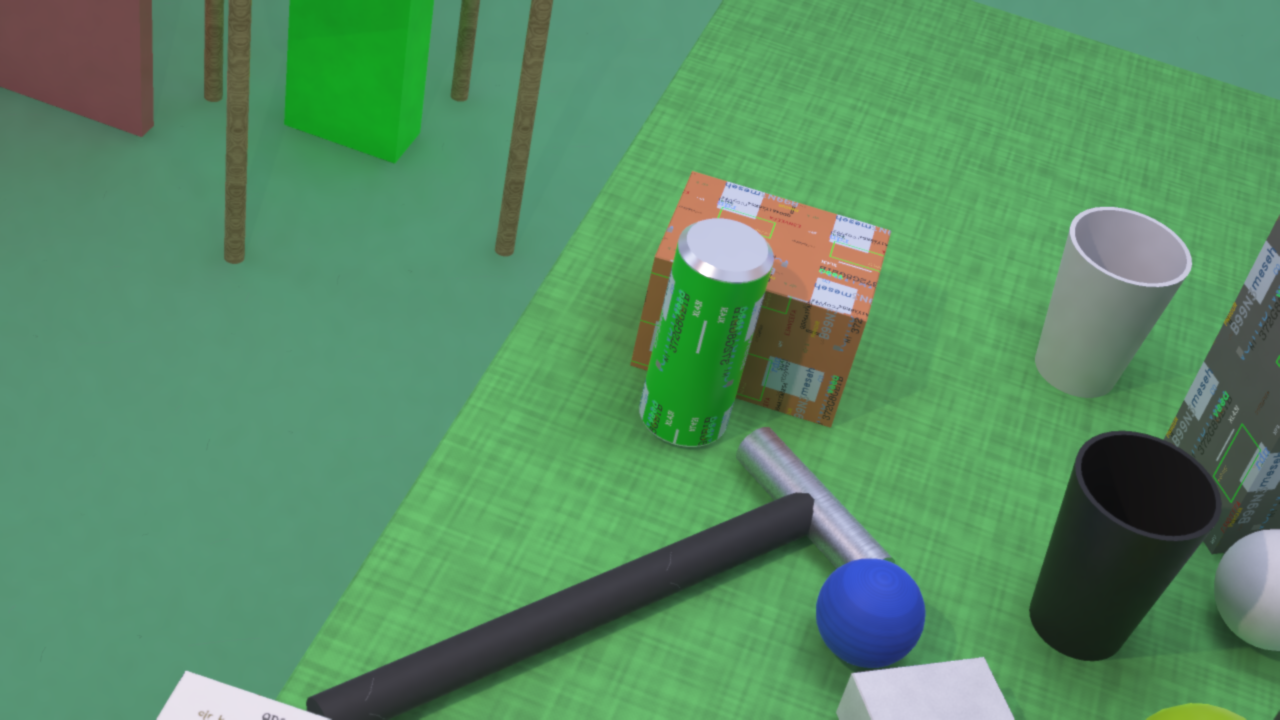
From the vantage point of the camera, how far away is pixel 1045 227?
1270mm

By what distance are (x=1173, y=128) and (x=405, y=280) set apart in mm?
1330

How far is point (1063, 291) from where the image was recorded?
110.3 cm

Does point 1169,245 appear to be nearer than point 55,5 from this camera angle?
Yes

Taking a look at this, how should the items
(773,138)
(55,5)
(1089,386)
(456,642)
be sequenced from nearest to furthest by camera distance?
1. (456,642)
2. (1089,386)
3. (773,138)
4. (55,5)

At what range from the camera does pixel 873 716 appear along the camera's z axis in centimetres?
88.0

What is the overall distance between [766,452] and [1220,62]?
2602mm

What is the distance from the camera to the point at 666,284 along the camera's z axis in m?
1.042

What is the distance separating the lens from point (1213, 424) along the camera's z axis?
1.043 metres

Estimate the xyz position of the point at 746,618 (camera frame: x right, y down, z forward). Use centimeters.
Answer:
(5.7, 13.8, 95.8)

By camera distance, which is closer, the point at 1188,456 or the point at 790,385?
the point at 1188,456

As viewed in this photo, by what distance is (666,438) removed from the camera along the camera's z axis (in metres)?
1.039

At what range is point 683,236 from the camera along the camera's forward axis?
975 mm

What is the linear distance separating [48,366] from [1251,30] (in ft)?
7.698

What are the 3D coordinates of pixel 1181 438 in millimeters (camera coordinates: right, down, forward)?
(323, 47, 1073)

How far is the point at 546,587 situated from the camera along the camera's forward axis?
950 mm

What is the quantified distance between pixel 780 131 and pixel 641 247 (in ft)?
0.610
